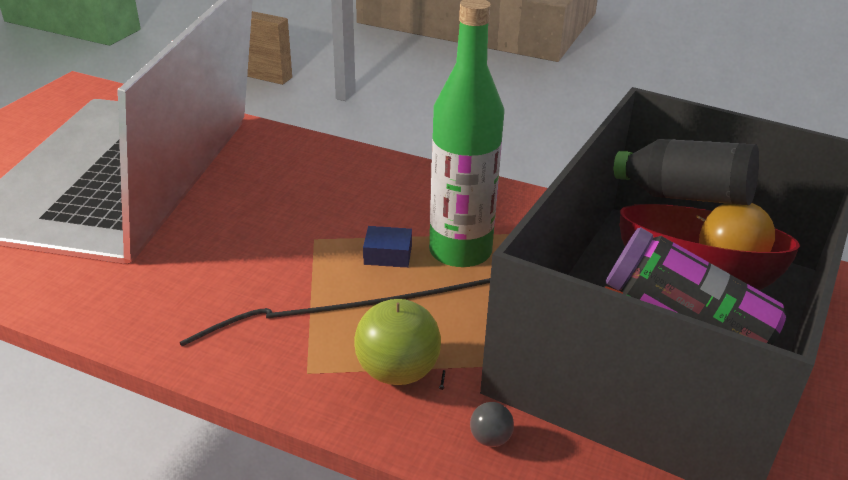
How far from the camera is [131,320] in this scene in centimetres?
87.8

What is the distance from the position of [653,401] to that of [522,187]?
46.2 centimetres

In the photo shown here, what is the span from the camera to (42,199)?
1037mm

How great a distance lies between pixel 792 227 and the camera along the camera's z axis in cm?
95.6

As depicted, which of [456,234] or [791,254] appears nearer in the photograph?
[791,254]

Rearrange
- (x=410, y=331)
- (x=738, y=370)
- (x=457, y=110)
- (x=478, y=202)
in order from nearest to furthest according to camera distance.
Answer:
(x=738, y=370), (x=410, y=331), (x=457, y=110), (x=478, y=202)

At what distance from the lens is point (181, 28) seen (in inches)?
130.05

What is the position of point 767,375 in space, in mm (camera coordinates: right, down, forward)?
(261, 103, 628)

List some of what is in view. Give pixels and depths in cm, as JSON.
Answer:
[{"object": "block", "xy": [387, 246], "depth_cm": 95.1}, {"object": "bottle", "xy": [466, 149], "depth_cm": 87.0}]

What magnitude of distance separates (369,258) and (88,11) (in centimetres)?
260.1

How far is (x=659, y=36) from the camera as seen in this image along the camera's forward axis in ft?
10.968

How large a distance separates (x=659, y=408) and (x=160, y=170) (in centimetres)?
61.2

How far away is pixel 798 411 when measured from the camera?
79.4 centimetres

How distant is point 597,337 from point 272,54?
7.791 ft

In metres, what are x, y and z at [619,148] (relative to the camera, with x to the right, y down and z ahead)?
(0.233, -0.109, 0.985)

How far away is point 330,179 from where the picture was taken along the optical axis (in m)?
1.112

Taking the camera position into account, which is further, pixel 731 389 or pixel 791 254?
pixel 791 254

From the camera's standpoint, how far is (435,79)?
2.975 m
